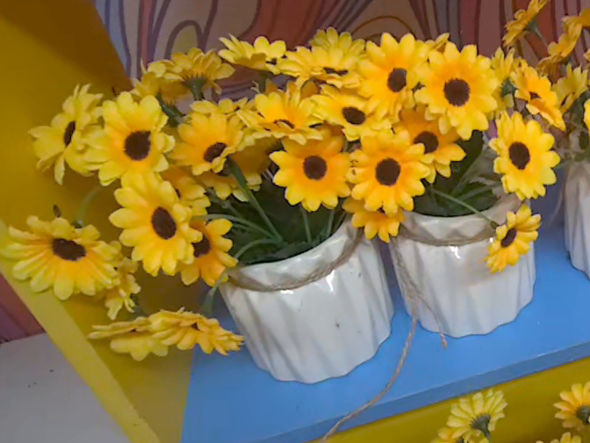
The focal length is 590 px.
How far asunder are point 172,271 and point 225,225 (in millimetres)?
39

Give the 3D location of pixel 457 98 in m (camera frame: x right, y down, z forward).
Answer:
(0.073, -0.053, 0.268)

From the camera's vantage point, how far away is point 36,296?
0.942 feet

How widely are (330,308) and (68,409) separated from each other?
15.41 inches

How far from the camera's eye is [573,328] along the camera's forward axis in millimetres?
325

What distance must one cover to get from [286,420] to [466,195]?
15.5cm

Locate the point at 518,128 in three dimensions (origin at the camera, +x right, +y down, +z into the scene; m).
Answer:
(0.101, -0.042, 0.263)

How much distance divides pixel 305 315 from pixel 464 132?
0.422 feet

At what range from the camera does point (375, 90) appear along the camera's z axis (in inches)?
11.26

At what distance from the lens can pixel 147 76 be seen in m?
0.33

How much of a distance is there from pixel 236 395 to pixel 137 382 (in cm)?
6.2

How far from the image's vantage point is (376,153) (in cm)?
28.0

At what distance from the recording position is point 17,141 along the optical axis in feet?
0.97

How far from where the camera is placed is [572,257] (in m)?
0.36

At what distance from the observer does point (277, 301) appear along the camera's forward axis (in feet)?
1.07

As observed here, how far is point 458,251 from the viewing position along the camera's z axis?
1.045 feet

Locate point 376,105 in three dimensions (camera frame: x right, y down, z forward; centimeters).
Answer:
(3.9, -5.0, 28.3)

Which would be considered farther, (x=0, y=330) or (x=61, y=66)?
(x=0, y=330)

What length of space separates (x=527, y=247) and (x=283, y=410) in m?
0.16
